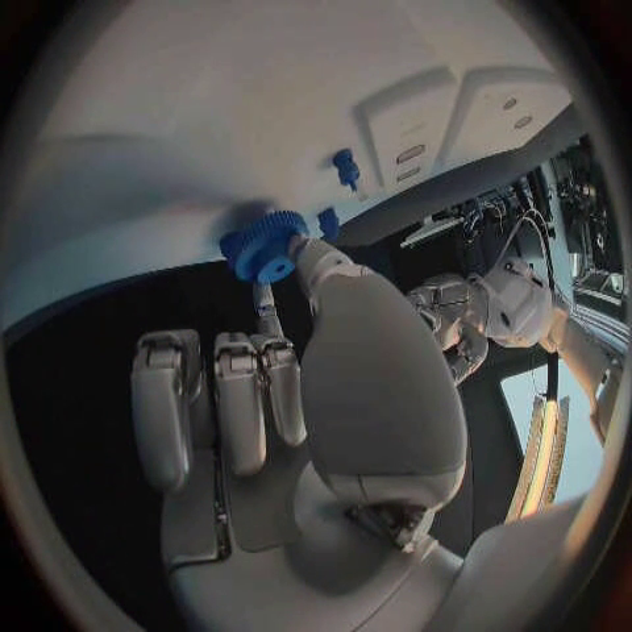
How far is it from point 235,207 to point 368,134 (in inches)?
3.65

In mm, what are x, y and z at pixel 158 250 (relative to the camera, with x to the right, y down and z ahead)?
(-112, -37, 98)

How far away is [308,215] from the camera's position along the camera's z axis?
176 millimetres

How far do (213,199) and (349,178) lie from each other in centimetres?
8.6

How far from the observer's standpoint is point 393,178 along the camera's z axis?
133 mm

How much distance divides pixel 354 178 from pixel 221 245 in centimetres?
11.2

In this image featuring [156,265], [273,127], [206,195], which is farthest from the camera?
[156,265]

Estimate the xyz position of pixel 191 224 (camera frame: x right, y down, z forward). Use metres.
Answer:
(-0.081, -0.048, 0.097)

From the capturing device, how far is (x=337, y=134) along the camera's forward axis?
7.9cm

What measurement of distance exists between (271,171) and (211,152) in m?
0.041

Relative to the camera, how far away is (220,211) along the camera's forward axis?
0.337 feet

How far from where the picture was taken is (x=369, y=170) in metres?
0.126

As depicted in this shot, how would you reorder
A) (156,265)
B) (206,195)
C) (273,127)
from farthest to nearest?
(156,265), (206,195), (273,127)

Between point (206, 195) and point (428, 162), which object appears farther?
point (428, 162)

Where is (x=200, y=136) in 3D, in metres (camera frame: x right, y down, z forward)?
(-0.044, -0.056, 0.048)

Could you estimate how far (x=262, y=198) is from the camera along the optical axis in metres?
0.113

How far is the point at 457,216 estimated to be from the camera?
1055mm

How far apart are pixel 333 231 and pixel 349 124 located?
107 millimetres

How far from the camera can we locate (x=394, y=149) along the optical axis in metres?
0.092

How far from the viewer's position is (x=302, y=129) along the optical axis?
0.069 meters

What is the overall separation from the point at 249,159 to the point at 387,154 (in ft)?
0.296

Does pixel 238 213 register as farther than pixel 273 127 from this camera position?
Yes

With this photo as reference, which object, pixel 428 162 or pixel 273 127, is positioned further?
pixel 428 162
